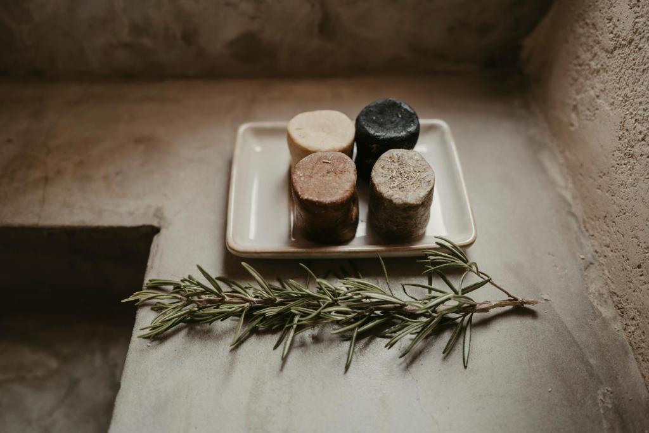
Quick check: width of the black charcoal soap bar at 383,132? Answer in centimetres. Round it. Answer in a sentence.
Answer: That'd be about 4 centimeters.
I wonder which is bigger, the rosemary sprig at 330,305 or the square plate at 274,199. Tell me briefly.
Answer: Going with the rosemary sprig.
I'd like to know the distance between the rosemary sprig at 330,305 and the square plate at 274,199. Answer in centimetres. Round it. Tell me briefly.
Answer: About 9 centimeters apart.
